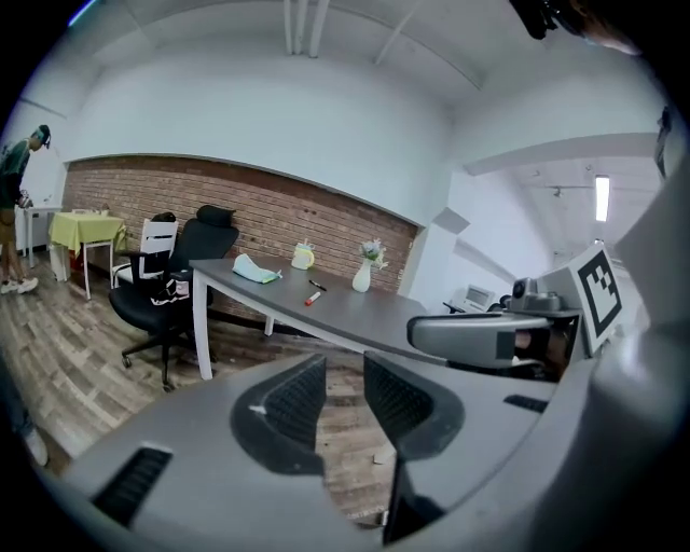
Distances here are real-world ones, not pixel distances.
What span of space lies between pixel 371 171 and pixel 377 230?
21.91 inches

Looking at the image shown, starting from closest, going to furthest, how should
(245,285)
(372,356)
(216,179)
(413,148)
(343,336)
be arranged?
(372,356) → (343,336) → (245,285) → (216,179) → (413,148)

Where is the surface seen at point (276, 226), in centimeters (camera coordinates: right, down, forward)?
(-60.4, -41.2, 132.3)

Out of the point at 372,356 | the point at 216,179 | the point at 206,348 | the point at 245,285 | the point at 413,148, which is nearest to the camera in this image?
the point at 372,356

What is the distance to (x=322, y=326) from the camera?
0.494 meters

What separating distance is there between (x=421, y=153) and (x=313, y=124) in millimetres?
1103

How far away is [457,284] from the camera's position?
2.053 m

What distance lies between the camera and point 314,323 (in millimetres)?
498

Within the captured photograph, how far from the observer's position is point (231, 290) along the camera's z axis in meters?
0.555

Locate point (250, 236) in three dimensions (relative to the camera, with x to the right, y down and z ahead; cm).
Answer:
(-82.8, -32.7, 127.9)

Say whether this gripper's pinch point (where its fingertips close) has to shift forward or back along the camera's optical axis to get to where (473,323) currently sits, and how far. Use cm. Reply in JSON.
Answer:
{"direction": "back", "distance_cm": 2.1}

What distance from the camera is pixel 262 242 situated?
131.7 cm

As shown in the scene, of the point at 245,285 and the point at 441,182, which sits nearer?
the point at 245,285

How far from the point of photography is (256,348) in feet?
3.952

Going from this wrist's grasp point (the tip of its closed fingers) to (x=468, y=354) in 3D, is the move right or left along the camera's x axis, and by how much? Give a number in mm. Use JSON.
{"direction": "right", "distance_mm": 75}

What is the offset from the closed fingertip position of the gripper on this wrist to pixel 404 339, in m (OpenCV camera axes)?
(0.199, 0.176, 0.421)

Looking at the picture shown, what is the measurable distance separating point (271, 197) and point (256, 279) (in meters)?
0.962

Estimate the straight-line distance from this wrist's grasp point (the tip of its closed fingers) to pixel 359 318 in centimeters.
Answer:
50.5

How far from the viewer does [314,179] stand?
1.201 metres

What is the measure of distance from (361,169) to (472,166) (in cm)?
112.5

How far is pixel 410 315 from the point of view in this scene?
0.803 meters

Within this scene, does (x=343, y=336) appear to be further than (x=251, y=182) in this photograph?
No

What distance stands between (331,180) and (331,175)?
4.7cm

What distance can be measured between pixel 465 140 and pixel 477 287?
6.085ft

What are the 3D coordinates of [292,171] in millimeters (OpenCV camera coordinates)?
(-425, -819, 1142)

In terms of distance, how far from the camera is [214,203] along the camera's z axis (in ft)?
3.679
